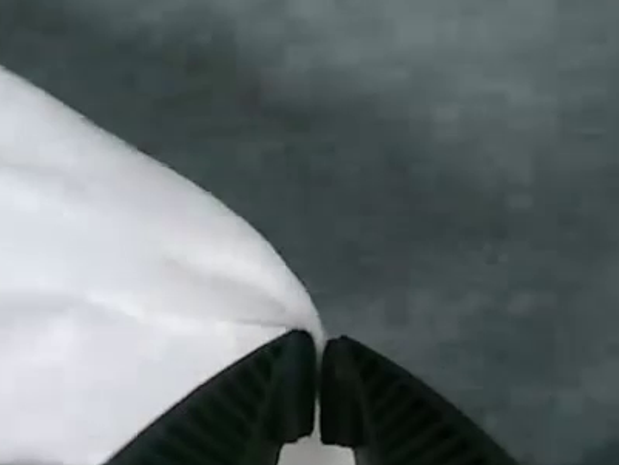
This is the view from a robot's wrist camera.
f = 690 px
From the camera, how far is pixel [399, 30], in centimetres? 22.7 centimetres.
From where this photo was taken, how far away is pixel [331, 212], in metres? 0.234 metres.
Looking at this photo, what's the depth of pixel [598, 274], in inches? 10.0 inches.
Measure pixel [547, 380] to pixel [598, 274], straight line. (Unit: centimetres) 4.5 centimetres.
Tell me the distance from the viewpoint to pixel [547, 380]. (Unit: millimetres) 257 millimetres.
